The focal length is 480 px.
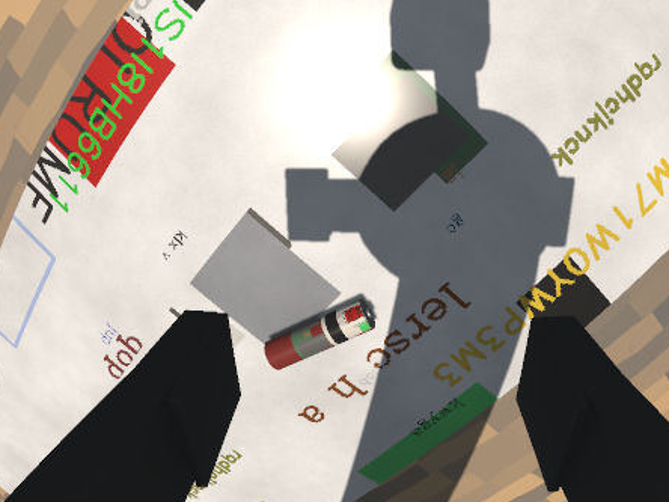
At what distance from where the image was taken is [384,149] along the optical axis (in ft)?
0.605

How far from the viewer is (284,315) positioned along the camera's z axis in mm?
217

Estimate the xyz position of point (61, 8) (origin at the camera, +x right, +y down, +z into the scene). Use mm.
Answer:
(-128, -108, 176)

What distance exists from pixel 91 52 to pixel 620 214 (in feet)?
0.799

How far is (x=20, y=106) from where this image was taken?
0.195 m

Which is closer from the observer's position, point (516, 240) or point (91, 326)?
point (516, 240)

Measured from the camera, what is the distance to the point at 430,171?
7.30 inches

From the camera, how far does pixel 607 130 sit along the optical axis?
6.68 inches

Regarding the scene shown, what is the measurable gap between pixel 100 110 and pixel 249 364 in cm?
13.8

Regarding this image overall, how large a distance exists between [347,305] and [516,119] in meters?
0.104

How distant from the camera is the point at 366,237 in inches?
7.82

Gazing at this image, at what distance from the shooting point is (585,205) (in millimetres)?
182

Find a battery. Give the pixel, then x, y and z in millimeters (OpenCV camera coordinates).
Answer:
(320, 335), at (-6, 36, 202)

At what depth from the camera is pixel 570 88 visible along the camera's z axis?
0.544 feet

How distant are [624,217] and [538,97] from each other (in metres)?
0.067

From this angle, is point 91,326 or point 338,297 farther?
point 91,326

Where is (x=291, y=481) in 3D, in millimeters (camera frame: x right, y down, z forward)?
(-28, 134, 258)
